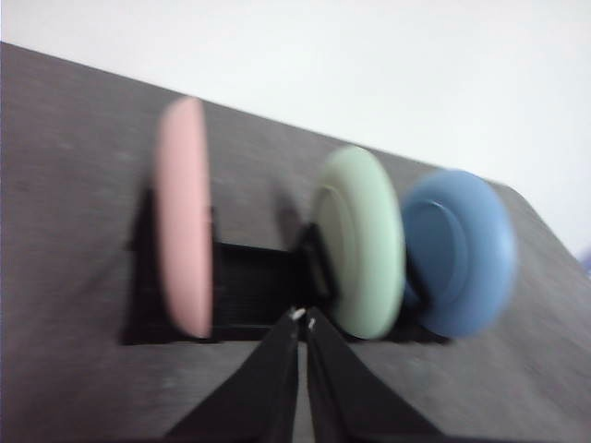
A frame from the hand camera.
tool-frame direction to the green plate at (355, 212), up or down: Down
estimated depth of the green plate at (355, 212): 36 cm
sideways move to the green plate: Right 5 cm
